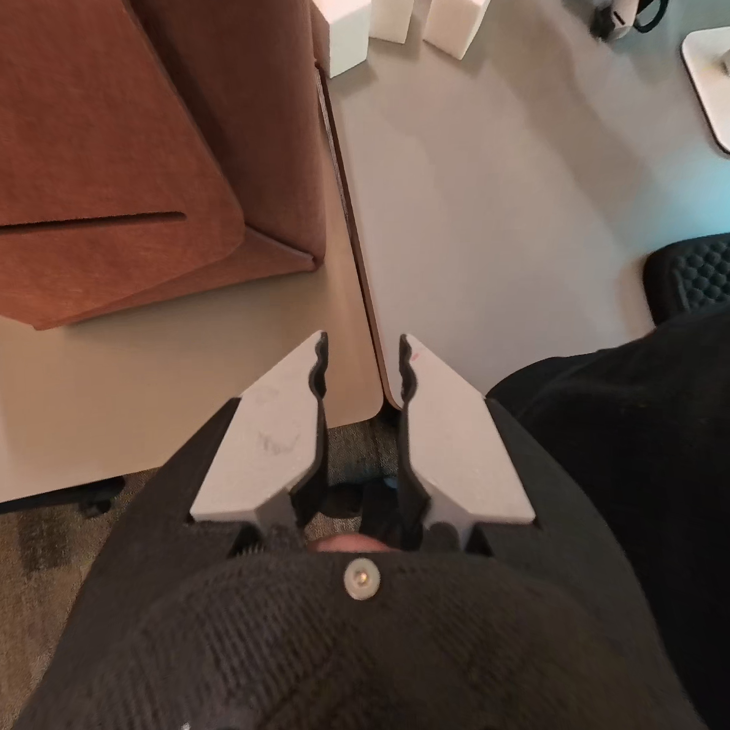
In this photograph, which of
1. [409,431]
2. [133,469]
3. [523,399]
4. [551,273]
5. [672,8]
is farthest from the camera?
[672,8]

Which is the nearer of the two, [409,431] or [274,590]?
[274,590]

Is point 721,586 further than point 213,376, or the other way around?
point 213,376

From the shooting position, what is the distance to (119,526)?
2.39 inches

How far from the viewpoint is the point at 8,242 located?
0.497 ft

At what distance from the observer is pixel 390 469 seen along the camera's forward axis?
3.448ft

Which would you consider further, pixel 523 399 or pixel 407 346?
pixel 523 399

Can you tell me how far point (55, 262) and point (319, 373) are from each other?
0.179 meters

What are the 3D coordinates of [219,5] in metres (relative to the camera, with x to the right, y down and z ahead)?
(-0.045, -0.110, 0.094)

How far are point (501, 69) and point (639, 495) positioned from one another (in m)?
0.452

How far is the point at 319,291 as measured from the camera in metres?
0.338

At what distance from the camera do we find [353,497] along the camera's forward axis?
912mm

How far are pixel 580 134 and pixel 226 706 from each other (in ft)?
1.683

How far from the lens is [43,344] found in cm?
30.3

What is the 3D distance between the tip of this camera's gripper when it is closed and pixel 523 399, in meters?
0.178

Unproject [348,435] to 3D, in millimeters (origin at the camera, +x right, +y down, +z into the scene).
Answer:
(-55, 243, 1051)

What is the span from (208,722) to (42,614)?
146.8cm

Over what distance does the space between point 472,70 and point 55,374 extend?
54.7 cm

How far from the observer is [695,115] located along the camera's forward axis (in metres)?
0.373

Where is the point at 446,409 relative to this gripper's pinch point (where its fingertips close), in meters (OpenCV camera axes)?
(0.024, 0.028, -0.063)

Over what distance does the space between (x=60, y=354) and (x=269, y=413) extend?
0.350m

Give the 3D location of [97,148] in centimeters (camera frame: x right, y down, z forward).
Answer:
(-9.4, -7.7, 10.8)

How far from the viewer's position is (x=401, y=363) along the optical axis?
0.126 m

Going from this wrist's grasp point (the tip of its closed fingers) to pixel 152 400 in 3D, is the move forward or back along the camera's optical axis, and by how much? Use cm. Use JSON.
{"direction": "forward", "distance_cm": 15.6}

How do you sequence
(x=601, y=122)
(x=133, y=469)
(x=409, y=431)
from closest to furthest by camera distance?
(x=409, y=431) < (x=133, y=469) < (x=601, y=122)

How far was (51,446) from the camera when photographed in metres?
0.294

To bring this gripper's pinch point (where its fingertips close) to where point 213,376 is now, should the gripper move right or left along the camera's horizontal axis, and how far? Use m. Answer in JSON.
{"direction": "left", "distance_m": 0.156}
